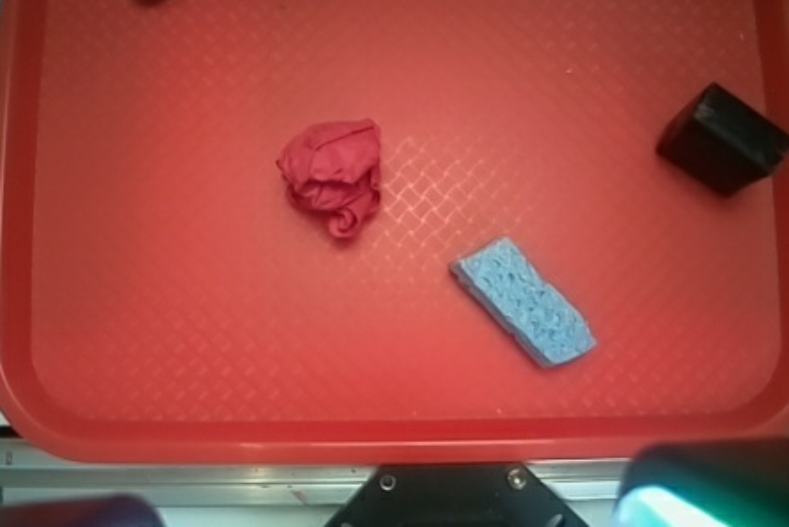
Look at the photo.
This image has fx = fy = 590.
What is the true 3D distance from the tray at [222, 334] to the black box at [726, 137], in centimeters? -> 24.9 cm
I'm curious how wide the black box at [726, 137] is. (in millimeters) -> 49 mm
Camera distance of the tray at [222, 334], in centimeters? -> 28.3 cm
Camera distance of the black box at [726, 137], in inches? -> 10.0 in
